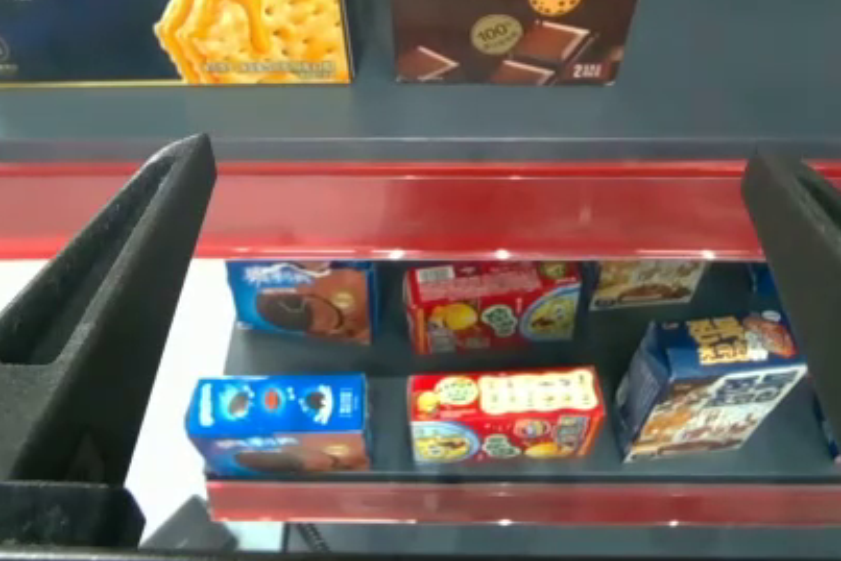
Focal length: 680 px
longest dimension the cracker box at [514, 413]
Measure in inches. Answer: I'd put the cracker box at [514, 413] at 5.9 in.
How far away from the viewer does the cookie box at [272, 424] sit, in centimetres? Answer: That's 53.1 cm.
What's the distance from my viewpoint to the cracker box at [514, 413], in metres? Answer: Around 0.533 m.
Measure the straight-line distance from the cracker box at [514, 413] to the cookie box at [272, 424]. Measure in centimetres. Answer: Somewhere around 19.0 cm.
